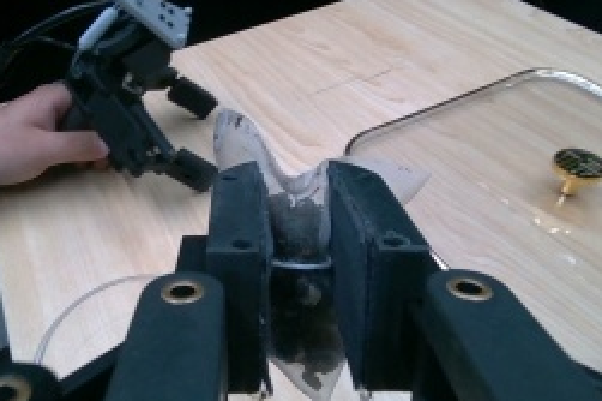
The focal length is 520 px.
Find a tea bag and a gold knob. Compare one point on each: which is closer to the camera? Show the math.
Tea bag: at (308, 349), depth ~ 10.7 cm
Gold knob: at (579, 166), depth ~ 34.5 cm
Depths: 10.7 < 34.5
Answer: tea bag
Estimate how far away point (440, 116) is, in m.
0.444
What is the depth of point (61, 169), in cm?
42.6
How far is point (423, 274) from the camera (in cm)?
7.5
